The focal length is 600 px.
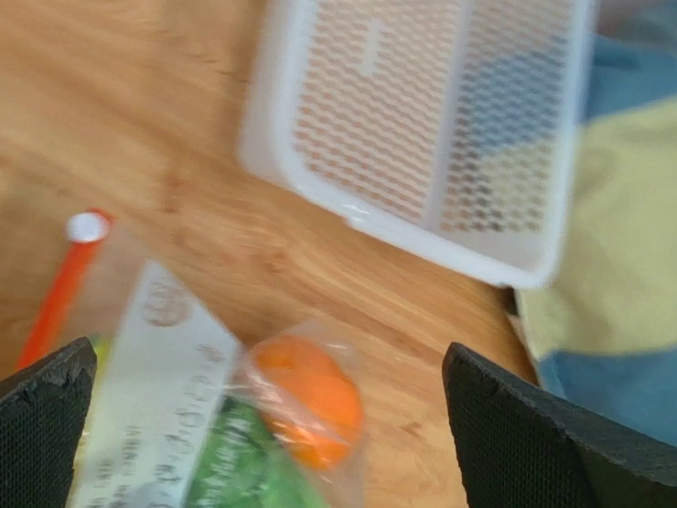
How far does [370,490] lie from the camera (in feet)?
1.539

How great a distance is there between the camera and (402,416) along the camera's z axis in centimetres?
49.7

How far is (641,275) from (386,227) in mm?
267

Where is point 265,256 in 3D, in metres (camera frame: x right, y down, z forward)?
(-0.052, 0.002, 0.416)

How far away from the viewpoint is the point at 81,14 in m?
0.340

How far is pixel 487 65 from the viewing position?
52.9cm

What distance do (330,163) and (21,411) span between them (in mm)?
370

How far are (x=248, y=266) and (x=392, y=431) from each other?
0.626 feet

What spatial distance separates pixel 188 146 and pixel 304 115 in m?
0.097

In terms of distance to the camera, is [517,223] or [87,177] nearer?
[87,177]

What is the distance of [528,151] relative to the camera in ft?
1.592

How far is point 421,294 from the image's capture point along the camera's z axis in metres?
0.519

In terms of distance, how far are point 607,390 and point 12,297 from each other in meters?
0.484

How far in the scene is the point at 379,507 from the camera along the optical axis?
47.4 cm

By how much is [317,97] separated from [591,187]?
22.7cm

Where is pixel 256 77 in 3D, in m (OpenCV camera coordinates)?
(-0.057, -0.121, 0.408)

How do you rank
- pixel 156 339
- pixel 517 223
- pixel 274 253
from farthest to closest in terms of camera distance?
pixel 517 223 → pixel 274 253 → pixel 156 339

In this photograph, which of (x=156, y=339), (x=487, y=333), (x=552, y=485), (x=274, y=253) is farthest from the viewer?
(x=487, y=333)

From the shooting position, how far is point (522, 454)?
10.5 cm

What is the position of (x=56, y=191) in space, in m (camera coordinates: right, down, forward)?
(-0.161, -0.036, 0.324)

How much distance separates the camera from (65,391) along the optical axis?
0.119 m

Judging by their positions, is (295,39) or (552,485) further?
(295,39)
